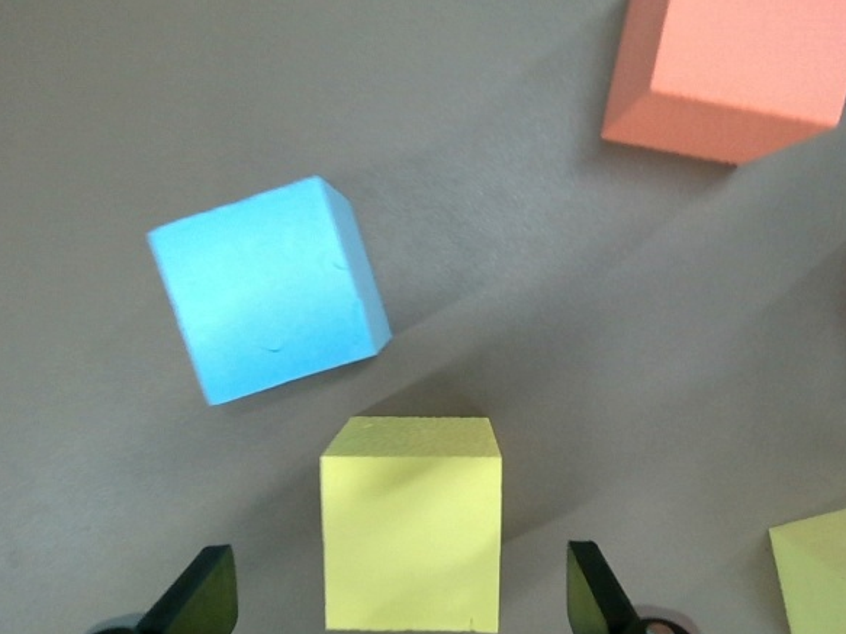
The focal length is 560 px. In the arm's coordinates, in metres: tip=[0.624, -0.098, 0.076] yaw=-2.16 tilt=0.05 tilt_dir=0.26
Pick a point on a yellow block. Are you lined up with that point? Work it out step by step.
Yellow block: pixel (409, 523)
Where the gripper would land: (408, 520)
Error right in the image ≈ 0.001 m
Error up in the image ≈ -0.001 m
Image right, in the arm's axes = (cos(yaw), sin(yaw)) = (cos(-2.16), sin(-2.16)) = (-0.556, -0.831)
Image up, in the arm's axes = (-sin(yaw), cos(yaw)) = (0.831, -0.556)
Move = error right × image right + error up × image up = 0.001 × (-0.556, -0.831) + (-0.001) × (0.831, -0.556) = (-0.001, 0.000) m
New position = tip + move = (0.624, -0.098) + (-0.001, 0.000) = (0.623, -0.098) m
Length of the move = √((-0.001)² + 0.000²) = 0.001 m
Lined up (within 0.02 m)? 0.001 < 0.02, so yes
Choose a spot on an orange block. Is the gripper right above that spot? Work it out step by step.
Orange block: pixel (740, 73)
Where the gripper would land: (408, 520)
Error right in the image ≈ 0.103 m
Error up in the image ≈ 0.142 m
Image right, in the arm's axes = (cos(yaw), sin(yaw)) = (cos(-2.16), sin(-2.16)) = (-0.556, -0.831)
Image up, in the arm's axes = (-sin(yaw), cos(yaw)) = (0.831, -0.556)
Move = error right × image right + error up × image up = 0.103 × (-0.556, -0.831) + 0.142 × (0.831, -0.556) = (0.061, -0.165) m
New position = tip + move = (0.624, -0.098) + (0.061, -0.165) = (0.685, -0.263) m
Length of the move = √(0.061² + (-0.165)²) = 0.176 m
Lined up (within 0.02 m)? 0.176 ≥ 0.02, so no
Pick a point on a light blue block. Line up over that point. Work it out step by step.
Light blue block: pixel (269, 289)
Where the gripper would land: (408, 520)
Error right in the image ≈ -0.044 m
Error up in the image ≈ 0.077 m
Image right, in the arm's axes = (cos(yaw), sin(yaw)) = (cos(-2.16), sin(-2.16)) = (-0.556, -0.831)
Image up, in the arm's axes = (-sin(yaw), cos(yaw)) = (0.831, -0.556)
Move = error right × image right + error up × image up = -0.044 × (-0.556, -0.831) + 0.077 × (0.831, -0.556) = (0.088, -0.006) m
New position = tip + move = (0.624, -0.098) + (0.088, -0.006) = (0.712, -0.104) m
Length of the move = √(0.088² + (-0.006)²) = 0.088 m
Lined up before moving (within 0.02 m)? 0.088 ≥ 0.02, so no
